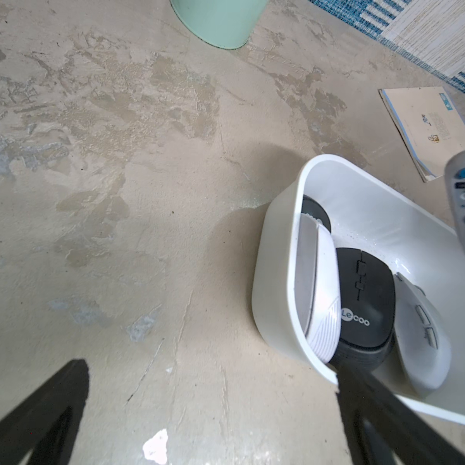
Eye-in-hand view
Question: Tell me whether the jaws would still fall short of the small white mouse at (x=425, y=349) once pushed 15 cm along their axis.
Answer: no

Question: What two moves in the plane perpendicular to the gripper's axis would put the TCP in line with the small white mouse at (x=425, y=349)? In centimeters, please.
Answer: right 18.7, down 10.9

